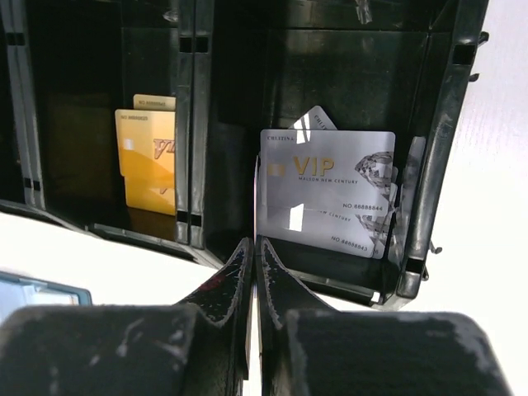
Is the white VIP card located at (316, 169) leftward or rightward of the gripper?
A) left
B) right
Answer:
B
is the orange-gold credit card located at (145, 132) more right than the gripper fingers
A) Yes
B) No
Answer:
B
Given the gripper's current pointing direction, how far ahead of the fingertips is the white VIP card located at (316, 169)?
A) 2 centimeters
B) 3 centimeters
C) 7 centimeters
Answer:
C
